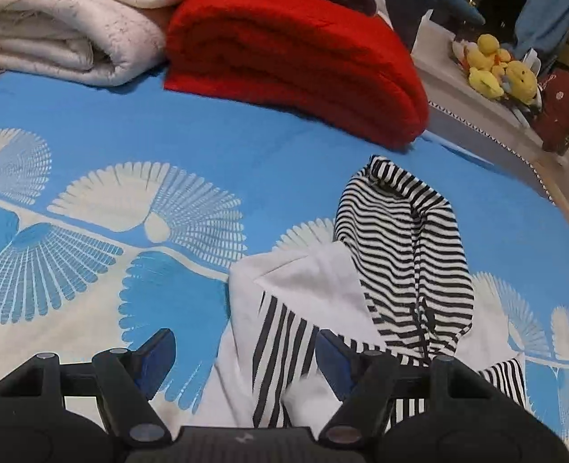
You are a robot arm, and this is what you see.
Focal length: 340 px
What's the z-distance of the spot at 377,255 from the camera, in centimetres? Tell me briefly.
Somewhere near 45.0 cm.

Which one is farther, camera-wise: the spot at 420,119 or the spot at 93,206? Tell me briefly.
The more distant is the spot at 420,119.

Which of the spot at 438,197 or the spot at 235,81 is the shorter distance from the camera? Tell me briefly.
The spot at 438,197 is nearer the lens.

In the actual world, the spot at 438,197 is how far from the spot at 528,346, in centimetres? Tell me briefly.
The distance is about 31.8 cm.

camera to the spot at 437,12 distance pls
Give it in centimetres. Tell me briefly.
It's about 150.0 cm away.

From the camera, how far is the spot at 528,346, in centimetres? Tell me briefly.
The depth is 45.1 cm.

